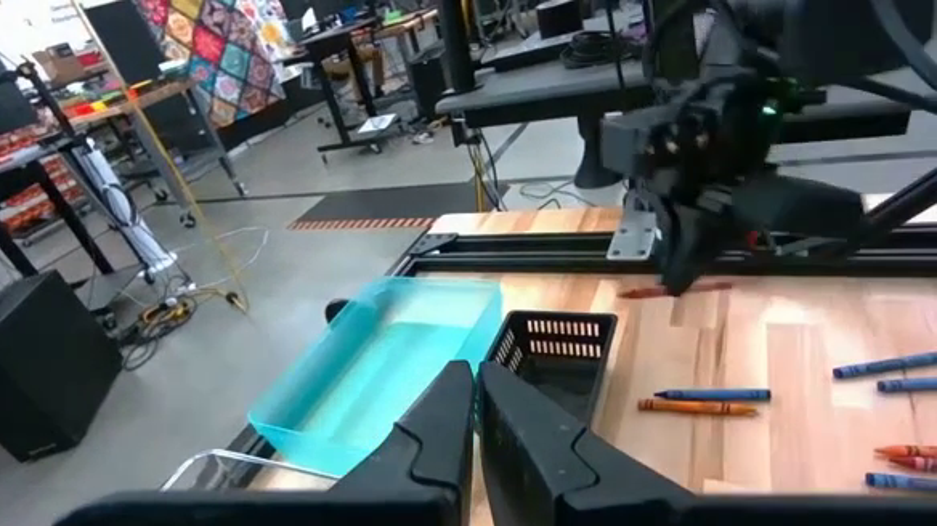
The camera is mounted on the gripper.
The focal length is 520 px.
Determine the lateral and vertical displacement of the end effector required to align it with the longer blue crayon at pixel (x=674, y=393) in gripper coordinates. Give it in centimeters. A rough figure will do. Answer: Right 21 centimeters; down 19 centimeters.
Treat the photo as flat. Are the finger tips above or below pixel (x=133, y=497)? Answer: Above.
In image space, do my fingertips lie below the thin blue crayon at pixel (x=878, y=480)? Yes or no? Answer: No.
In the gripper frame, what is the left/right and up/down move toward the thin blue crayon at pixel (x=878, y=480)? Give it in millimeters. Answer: Right 301 millimeters; down 188 millimeters.
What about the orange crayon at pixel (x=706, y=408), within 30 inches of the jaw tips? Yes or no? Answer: Yes.
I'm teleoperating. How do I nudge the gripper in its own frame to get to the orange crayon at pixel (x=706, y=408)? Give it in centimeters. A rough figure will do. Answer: Right 23 centimeters; down 19 centimeters; forward 29 centimeters.
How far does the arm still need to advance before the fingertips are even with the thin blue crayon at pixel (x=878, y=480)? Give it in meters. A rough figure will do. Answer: 0.20 meters.
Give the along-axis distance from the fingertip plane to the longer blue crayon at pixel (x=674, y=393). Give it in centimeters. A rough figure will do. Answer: 31 centimeters.
